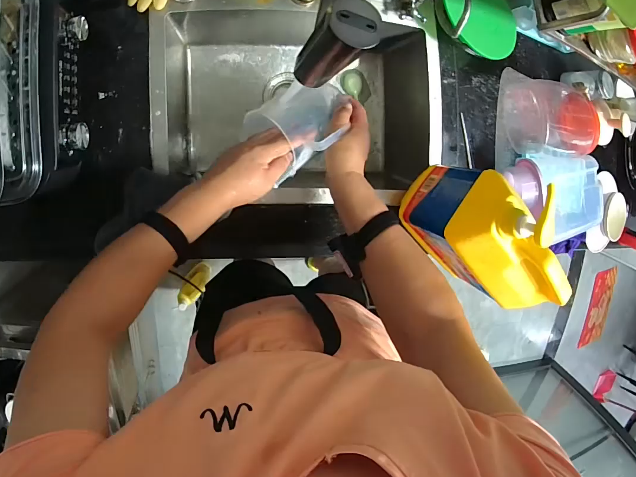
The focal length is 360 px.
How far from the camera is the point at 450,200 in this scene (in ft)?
1.59

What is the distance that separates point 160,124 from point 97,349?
37.0 cm

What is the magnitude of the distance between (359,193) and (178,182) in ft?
0.95

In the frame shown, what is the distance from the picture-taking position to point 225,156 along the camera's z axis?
1.480ft

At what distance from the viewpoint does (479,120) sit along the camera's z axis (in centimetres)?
64.1

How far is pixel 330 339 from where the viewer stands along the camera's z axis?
418 millimetres

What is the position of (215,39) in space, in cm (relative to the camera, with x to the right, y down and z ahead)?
(-18.8, -42.1, 65.5)

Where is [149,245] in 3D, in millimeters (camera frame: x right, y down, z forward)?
(-180, 7, 360)

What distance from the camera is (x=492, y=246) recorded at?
408mm

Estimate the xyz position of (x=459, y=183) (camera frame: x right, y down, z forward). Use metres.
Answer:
(0.204, -0.077, 0.483)

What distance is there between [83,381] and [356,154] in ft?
1.39

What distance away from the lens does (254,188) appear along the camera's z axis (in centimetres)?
44.3

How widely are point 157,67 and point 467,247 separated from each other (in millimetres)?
512

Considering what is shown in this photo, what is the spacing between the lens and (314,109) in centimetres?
53.0

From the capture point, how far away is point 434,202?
516 millimetres

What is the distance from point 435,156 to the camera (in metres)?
0.63
